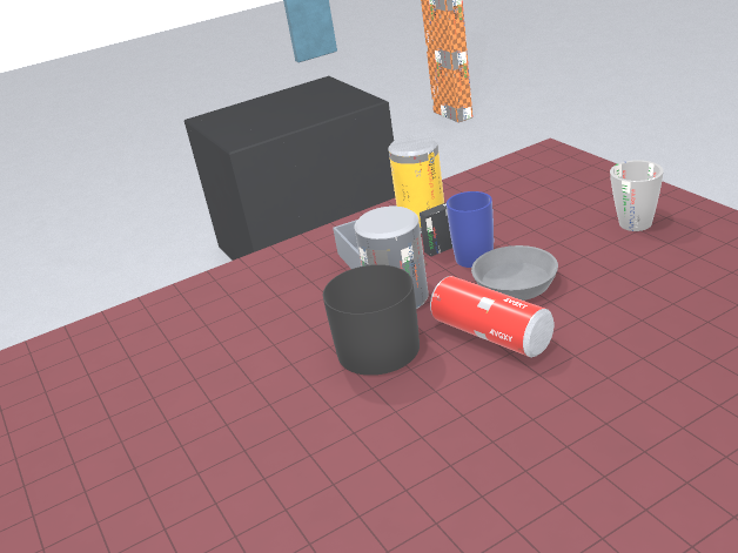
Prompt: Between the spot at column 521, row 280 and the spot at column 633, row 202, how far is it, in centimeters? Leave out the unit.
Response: 18.2

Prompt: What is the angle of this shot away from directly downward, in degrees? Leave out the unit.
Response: 59

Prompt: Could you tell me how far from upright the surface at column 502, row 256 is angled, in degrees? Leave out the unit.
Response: 25

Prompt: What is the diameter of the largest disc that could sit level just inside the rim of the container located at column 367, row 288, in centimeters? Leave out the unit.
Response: 9.4

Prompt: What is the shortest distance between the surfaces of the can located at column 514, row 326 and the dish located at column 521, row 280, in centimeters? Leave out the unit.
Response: 2.4

